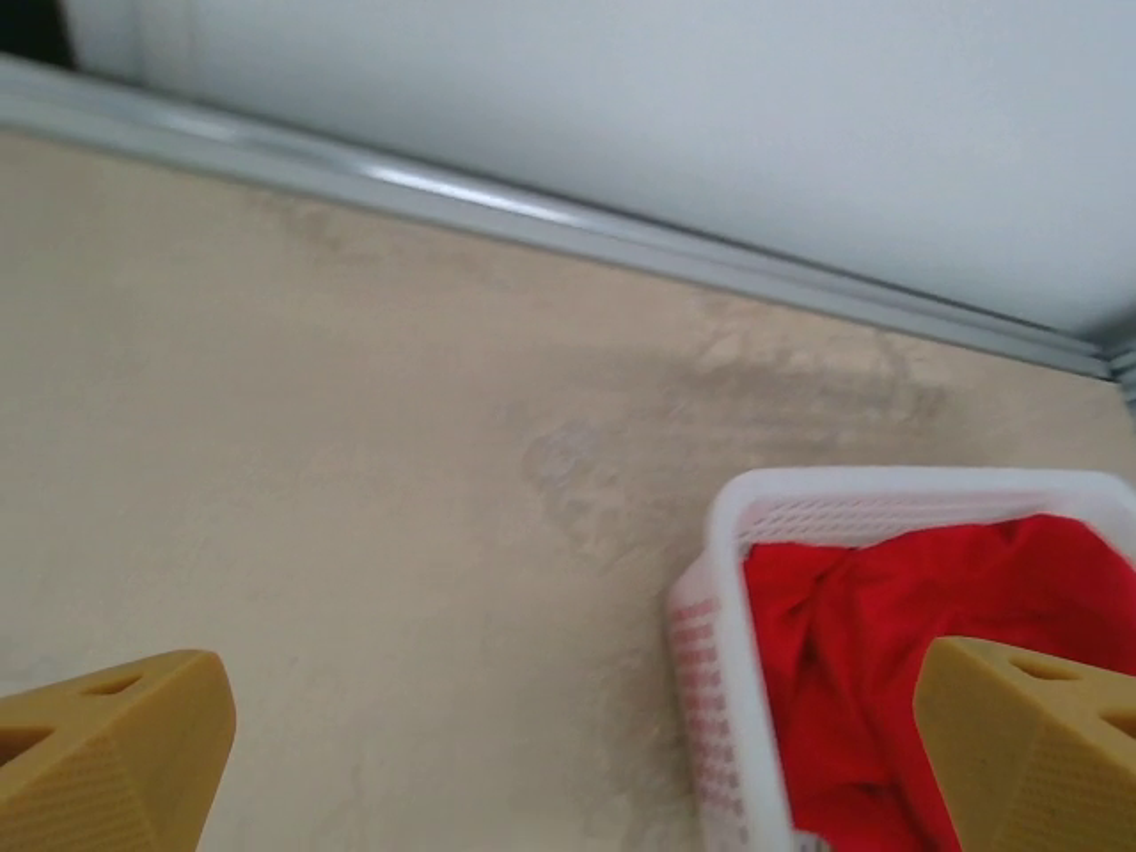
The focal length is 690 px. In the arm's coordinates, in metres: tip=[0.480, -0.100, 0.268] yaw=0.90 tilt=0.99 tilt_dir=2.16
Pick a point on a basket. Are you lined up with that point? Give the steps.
Basket: pixel (854, 506)
Going straight down, the gripper lands at: (316, 735)
Offset right in the image ≈ 0.235 m
Offset up in the image ≈ 0.110 m
Image right, in the arm's axes = (cos(yaw), sin(yaw)) = (cos(0.90), sin(0.90)) = (0.622, 0.783)
Image up, in the arm's axes = (-sin(yaw), cos(yaw)) = (-0.783, 0.622)
Move = offset right × image right + offset up × image up = 0.235 × (0.622, 0.783) + 0.110 × (-0.783, 0.622) = (0.060, 0.252) m
New position = tip + move = (0.480, -0.100) + (0.060, 0.252) = (0.540, 0.152) m
Distance to move = √(0.060² + 0.252²) = 0.259 m
Lined up (within 0.02 m)? 0.259 ≥ 0.02, so no
